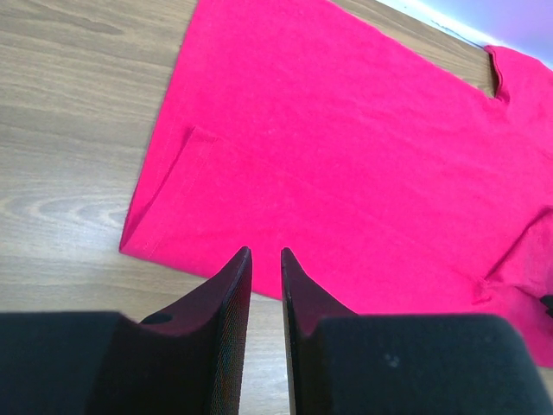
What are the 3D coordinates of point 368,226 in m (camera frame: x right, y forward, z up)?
(0.100, 0.377, -0.017)

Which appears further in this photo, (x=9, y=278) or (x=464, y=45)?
(x=464, y=45)

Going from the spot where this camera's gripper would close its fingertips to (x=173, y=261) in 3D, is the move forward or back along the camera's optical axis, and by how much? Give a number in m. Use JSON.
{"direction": "forward", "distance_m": 0.141}

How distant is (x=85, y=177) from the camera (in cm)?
27.5

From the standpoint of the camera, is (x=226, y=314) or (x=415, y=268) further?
(x=415, y=268)

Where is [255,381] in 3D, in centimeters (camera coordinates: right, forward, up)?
(-2.2, 31.1, -15.7)

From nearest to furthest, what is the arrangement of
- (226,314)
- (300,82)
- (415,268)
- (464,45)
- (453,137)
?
(226,314) < (300,82) < (415,268) < (453,137) < (464,45)

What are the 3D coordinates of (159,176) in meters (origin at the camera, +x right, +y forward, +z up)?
(-0.105, 0.296, 0.031)

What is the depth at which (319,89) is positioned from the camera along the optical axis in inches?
14.71

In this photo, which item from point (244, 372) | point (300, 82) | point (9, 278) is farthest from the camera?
point (300, 82)

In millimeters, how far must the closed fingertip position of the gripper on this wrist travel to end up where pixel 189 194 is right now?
174

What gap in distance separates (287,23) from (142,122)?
194mm

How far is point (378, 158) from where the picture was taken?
1.294ft

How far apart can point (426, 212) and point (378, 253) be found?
9.3cm

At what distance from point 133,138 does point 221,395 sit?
0.268 m

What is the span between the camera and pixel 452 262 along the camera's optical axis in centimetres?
42.2

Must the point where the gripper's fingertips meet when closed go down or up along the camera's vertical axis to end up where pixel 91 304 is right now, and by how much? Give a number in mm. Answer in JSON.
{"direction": "down", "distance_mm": 55}

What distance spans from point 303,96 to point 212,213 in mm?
163

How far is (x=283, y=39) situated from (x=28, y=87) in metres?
0.243

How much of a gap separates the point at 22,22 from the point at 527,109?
63.6 cm

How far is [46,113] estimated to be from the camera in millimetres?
270

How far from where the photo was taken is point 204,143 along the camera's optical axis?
1.019 feet

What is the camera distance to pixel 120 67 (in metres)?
0.296

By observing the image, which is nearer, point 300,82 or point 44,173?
point 44,173

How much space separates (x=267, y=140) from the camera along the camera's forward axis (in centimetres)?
34.2

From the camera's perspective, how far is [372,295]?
0.368 metres

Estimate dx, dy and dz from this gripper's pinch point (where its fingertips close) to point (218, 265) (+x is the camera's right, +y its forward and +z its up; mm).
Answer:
(-49, 157, -30)
